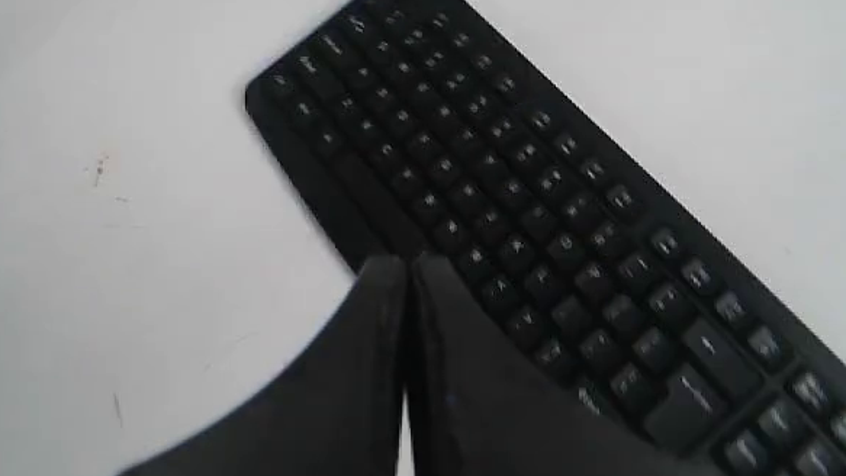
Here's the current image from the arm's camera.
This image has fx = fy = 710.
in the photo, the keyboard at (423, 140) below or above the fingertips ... above
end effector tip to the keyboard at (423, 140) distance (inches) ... 11
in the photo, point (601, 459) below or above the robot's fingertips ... below
